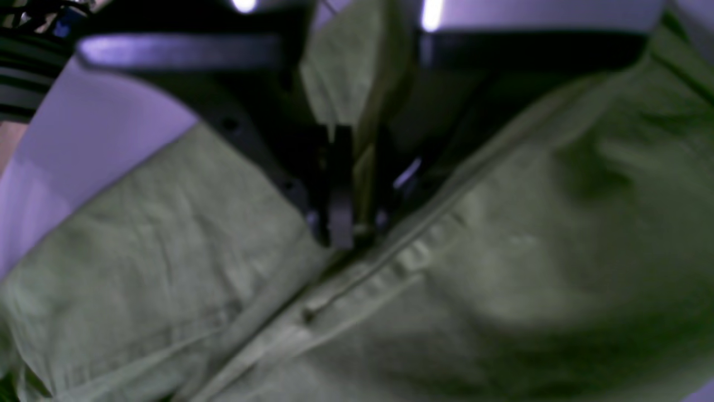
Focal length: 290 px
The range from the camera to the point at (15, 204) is 0.187 meters.
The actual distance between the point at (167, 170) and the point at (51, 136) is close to 0.093 meters.
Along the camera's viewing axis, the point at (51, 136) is 0.177 meters out.
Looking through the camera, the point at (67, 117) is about 0.174 meters away.
